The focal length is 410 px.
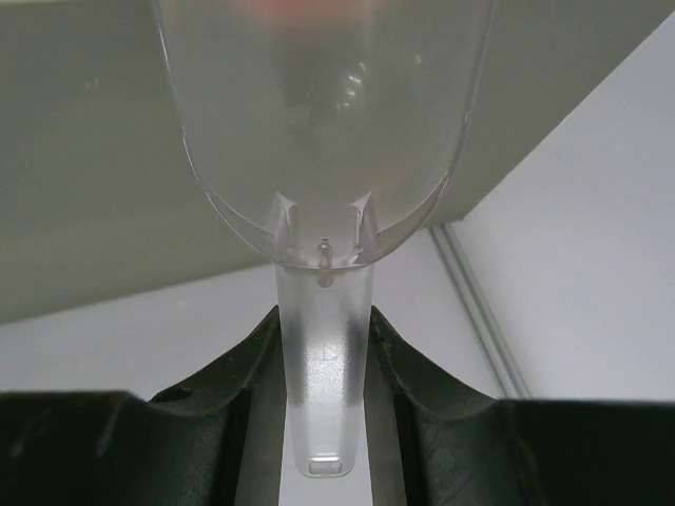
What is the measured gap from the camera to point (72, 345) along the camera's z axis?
53.5cm

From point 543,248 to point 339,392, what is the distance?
0.51 meters

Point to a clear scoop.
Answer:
(322, 116)

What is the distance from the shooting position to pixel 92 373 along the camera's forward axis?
1.730 ft

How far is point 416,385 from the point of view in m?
0.08

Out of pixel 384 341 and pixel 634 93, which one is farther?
pixel 634 93

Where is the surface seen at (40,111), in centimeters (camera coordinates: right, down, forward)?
(-17.3, -8.5, 23.9)

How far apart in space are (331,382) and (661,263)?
1.452 feet

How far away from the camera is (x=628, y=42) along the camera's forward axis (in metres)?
0.38

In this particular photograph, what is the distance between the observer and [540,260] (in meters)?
0.56

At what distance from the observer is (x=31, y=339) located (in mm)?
526

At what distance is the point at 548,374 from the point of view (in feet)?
1.94

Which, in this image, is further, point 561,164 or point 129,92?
point 561,164

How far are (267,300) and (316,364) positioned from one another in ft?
1.64

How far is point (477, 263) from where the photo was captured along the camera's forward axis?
0.69 m

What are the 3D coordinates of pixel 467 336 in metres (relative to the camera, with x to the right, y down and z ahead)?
(0.211, 0.130, 0.668)

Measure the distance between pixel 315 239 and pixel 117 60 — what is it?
0.20 meters

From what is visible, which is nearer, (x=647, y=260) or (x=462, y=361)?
(x=647, y=260)
